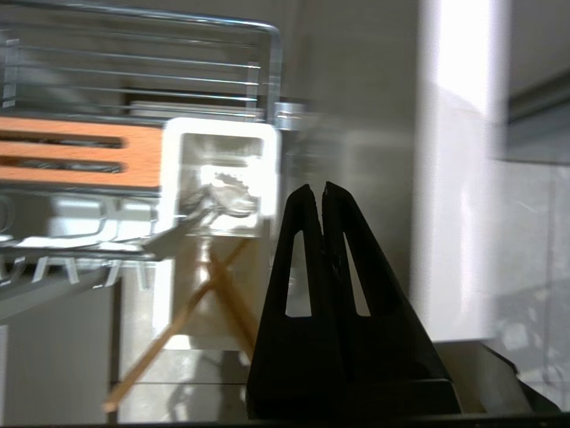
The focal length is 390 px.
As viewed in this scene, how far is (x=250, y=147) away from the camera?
0.303 metres

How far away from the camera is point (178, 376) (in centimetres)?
88.2

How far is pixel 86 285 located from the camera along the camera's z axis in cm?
68.6

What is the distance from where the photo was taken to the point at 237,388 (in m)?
0.912

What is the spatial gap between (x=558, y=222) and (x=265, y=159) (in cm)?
88.3

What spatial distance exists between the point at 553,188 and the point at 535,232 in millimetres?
110

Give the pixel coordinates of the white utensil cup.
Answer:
[219, 172]

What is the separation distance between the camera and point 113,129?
29.3 centimetres

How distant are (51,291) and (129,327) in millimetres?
318

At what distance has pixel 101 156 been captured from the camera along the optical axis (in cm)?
29.1

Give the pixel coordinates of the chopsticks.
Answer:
(180, 320)

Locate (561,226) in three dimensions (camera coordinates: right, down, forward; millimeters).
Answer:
(649, 30, 892)

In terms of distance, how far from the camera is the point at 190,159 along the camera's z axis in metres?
0.301

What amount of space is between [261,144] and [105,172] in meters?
0.119

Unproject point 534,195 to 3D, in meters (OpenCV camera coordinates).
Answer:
(0.581, -0.042, 0.890)

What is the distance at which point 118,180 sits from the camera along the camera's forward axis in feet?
0.956

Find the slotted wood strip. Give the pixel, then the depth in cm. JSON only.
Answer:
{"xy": [35, 149], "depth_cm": 28.8}

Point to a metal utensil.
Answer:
(206, 208)
